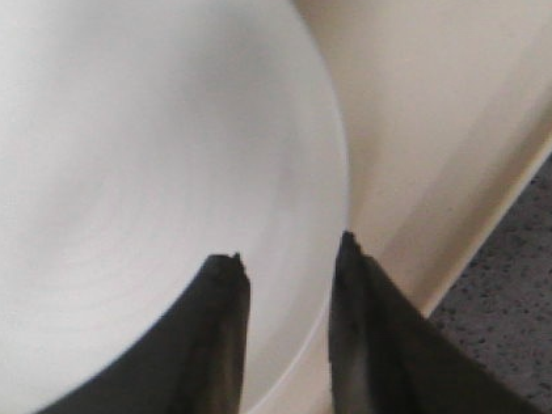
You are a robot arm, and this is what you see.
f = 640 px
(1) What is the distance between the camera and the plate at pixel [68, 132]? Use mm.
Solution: 195mm.
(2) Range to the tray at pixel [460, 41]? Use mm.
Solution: 180mm.
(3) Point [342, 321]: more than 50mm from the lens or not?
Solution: Yes.
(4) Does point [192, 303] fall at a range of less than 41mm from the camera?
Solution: No.
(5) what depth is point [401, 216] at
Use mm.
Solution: 191mm.
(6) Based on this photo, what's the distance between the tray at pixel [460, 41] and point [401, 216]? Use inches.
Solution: 2.1in.
